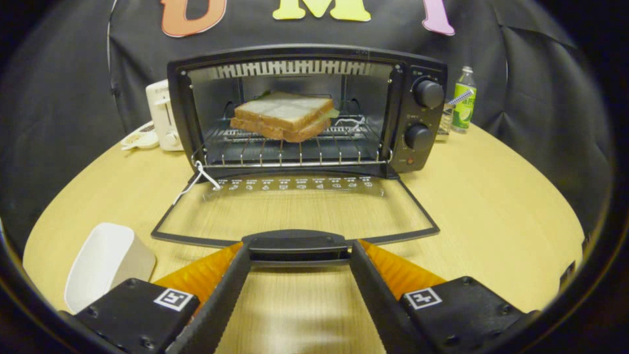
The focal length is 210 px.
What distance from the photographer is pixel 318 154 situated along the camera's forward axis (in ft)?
0.906

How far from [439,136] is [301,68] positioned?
0.342 m

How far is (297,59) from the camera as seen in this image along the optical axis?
17.6 cm

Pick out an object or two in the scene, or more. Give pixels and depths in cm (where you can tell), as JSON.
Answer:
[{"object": "door handle", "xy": [295, 247], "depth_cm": 14.9}, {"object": "counter", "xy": [505, 214]}, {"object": "white dish", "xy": [106, 264]}, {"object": "green bottle", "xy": [467, 105], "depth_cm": 39.9}, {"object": "white appliance", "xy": [163, 116], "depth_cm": 28.9}, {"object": "wire rack", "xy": [289, 152]}]

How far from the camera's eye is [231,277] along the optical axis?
103 mm

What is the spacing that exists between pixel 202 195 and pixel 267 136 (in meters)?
0.115

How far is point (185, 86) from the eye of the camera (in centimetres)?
18.3

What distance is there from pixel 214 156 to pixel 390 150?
22.8 cm

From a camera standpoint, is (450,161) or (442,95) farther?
(450,161)

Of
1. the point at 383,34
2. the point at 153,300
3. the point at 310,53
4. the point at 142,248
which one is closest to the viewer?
the point at 153,300

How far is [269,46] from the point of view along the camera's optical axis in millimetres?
164

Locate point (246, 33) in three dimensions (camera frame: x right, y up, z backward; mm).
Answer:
(-218, 548, -530)

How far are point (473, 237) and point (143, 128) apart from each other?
0.735 m

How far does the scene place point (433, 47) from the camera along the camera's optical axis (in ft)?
1.842

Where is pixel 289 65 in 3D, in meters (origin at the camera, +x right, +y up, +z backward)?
(-0.023, 0.127, -0.187)

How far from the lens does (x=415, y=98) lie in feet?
0.675

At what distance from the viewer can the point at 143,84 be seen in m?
0.555

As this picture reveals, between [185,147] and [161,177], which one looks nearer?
[185,147]
